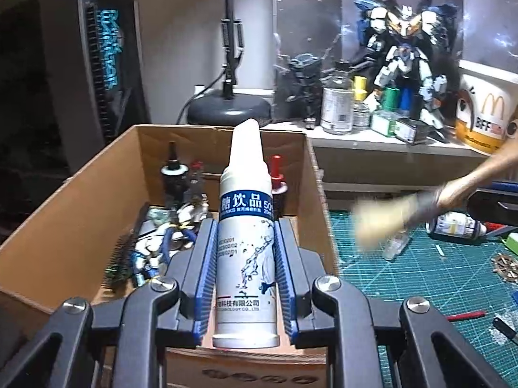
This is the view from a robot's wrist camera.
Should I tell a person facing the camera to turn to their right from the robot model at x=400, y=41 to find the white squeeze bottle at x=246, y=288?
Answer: yes
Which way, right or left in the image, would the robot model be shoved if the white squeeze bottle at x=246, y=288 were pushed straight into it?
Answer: right
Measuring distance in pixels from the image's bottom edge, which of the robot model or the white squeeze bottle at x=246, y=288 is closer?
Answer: the white squeeze bottle
